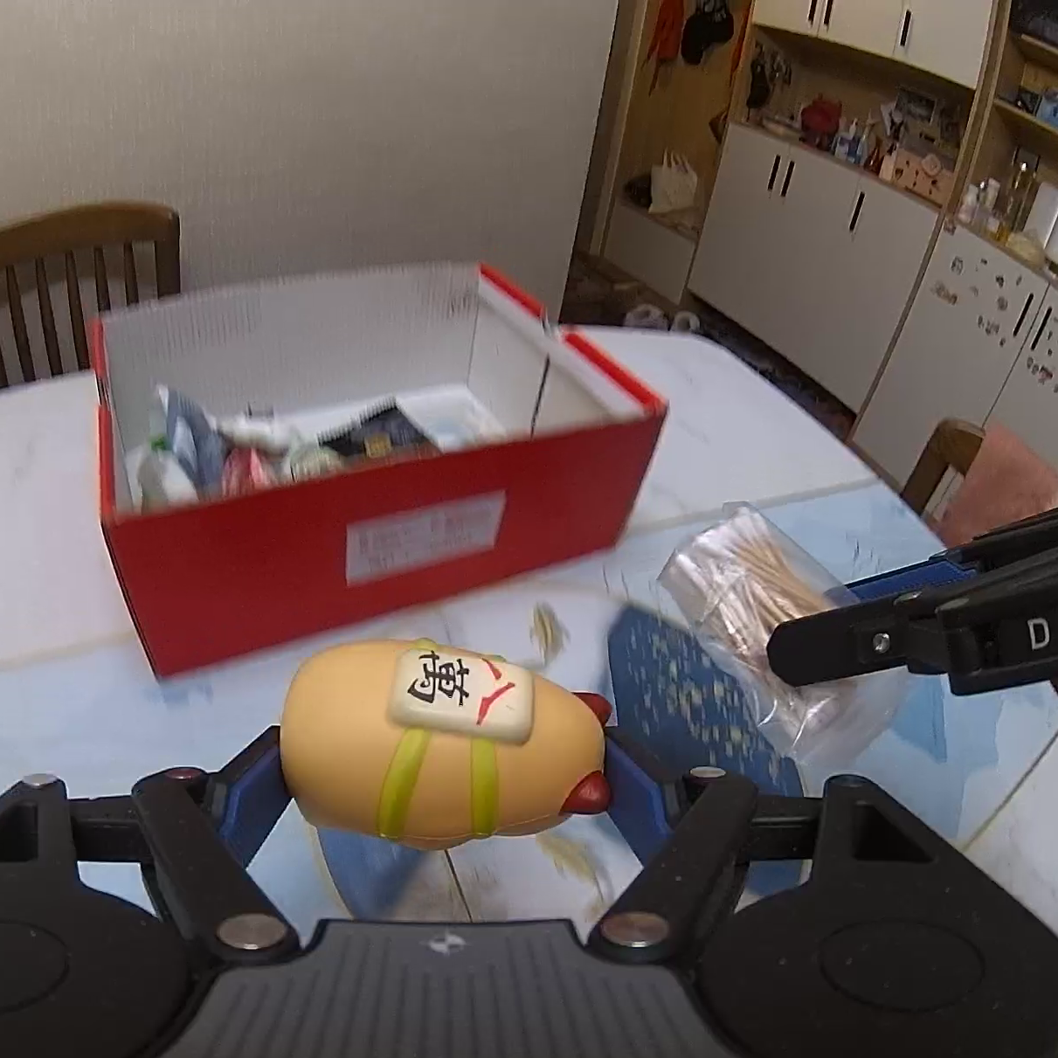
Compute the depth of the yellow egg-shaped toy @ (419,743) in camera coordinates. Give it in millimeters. 124 millimeters
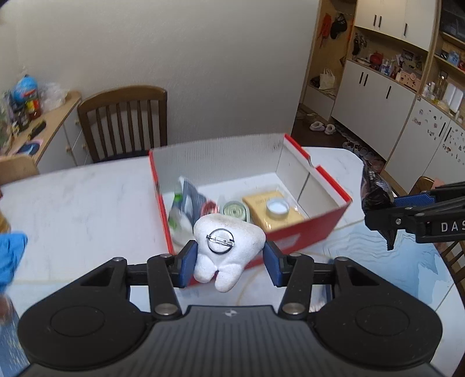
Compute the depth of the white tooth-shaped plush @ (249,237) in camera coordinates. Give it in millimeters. 142 millimeters
